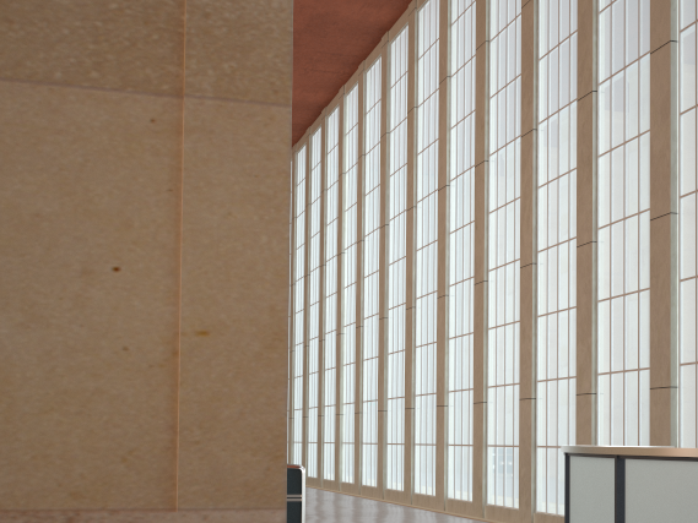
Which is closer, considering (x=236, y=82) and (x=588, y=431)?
(x=236, y=82)

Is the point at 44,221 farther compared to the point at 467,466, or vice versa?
the point at 467,466

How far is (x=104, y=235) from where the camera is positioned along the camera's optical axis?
5.42 m

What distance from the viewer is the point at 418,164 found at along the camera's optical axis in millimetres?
38280

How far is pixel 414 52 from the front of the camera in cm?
3911

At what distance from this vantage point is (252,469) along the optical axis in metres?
5.39

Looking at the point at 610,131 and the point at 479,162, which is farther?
the point at 479,162

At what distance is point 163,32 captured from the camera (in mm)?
5658

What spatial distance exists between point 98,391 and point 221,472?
72 centimetres

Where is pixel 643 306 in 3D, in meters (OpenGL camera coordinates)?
(6.23, -0.95, -22.85)

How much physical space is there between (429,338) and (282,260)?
30.7 metres

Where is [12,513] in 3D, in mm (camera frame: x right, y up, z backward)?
(-1587, -1188, -5067)

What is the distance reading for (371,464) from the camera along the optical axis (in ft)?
137

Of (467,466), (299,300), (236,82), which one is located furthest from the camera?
(299,300)

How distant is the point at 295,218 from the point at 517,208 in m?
28.8

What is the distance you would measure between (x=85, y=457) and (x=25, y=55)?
1962mm

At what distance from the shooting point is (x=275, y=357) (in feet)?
18.1

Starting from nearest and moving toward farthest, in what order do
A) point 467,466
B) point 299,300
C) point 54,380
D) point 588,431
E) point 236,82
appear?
point 54,380
point 236,82
point 588,431
point 467,466
point 299,300

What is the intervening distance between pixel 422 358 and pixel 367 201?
9.85 m

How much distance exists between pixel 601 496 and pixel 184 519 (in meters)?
7.28

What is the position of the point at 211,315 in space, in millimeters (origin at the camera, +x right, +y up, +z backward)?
(-686, -272, -5462)

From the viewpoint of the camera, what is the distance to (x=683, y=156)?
21.8 meters

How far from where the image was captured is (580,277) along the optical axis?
25.4 m
